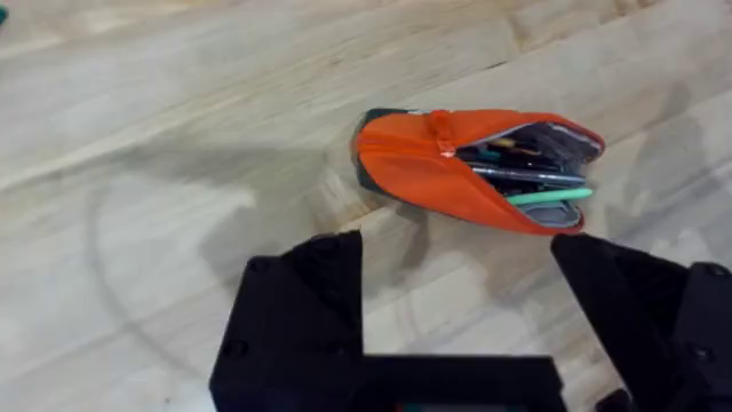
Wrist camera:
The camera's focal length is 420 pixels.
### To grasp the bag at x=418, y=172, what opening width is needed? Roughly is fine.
9 cm

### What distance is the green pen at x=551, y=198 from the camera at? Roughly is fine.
41 cm

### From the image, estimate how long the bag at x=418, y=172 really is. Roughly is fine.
23 cm

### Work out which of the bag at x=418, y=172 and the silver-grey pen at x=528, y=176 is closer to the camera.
the bag

